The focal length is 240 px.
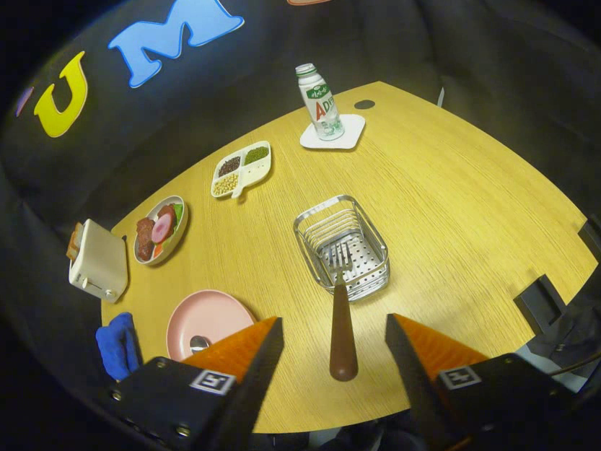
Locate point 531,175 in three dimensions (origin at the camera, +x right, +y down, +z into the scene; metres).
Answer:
(0.381, -0.102, 0.245)

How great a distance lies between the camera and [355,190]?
37.9 centimetres

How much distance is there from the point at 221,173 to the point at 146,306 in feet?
1.361

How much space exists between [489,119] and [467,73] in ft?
0.532

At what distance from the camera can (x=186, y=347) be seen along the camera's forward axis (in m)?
0.320

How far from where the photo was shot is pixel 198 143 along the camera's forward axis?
0.663m

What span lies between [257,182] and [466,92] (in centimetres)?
63.4

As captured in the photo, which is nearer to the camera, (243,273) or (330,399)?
(330,399)

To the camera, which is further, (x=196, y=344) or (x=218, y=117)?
(x=218, y=117)

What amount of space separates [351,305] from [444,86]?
77.4 cm

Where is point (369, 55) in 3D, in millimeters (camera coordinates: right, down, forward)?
(185, -619, 532)

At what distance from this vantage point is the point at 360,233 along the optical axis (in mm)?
310

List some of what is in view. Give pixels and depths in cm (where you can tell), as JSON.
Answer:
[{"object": "pink plate", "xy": [217, 313], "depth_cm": 33.5}, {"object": "spoon", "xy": [199, 343], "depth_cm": 30.8}, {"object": "fork", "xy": [343, 320]}, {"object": "divided dish", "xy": [241, 167], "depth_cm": 54.3}, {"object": "wire cutlery holder", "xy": [343, 244]}, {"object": "cream toaster", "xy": [97, 261]}]

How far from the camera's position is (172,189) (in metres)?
0.696

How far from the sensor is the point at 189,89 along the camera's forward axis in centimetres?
50.9

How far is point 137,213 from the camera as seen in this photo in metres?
0.721

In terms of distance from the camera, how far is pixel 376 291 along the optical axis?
26.3 centimetres

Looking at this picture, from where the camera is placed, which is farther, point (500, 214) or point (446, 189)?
point (446, 189)
